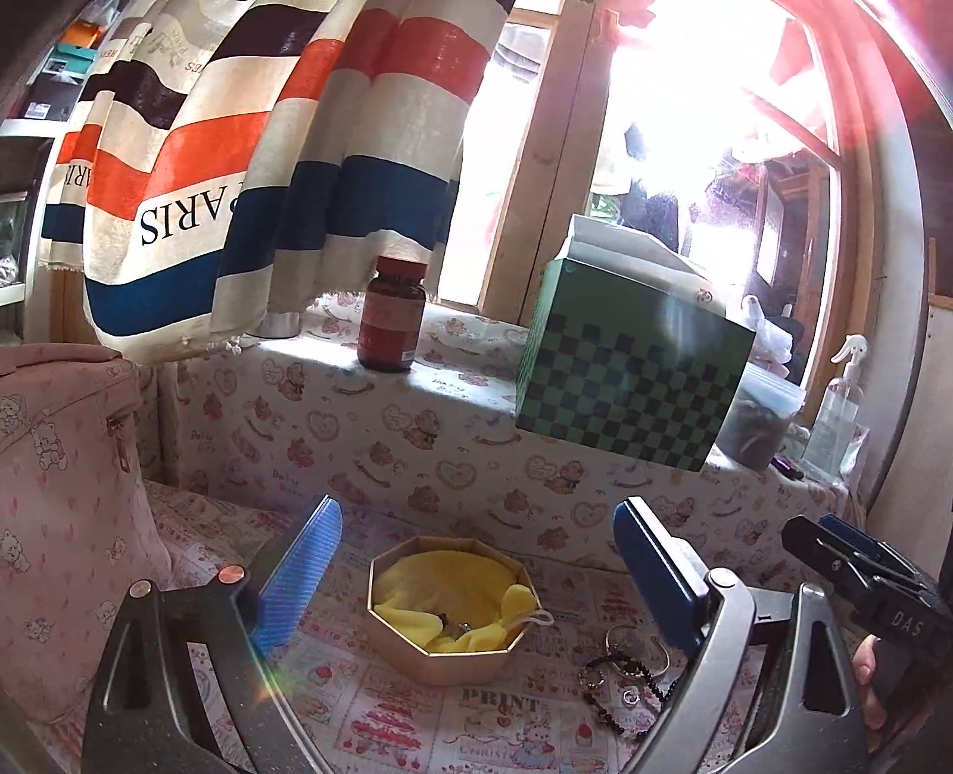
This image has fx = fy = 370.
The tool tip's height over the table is 0.164 m.
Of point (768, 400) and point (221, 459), point (768, 400) is higher.
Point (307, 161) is 0.303 m above the table.
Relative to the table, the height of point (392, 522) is 0.000 m.
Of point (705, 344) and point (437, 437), point (705, 344) is higher.
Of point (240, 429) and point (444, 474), point (240, 429) is lower.
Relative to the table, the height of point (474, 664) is 0.030 m.
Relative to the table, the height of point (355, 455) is 0.064 m.
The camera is 0.231 m above the table.
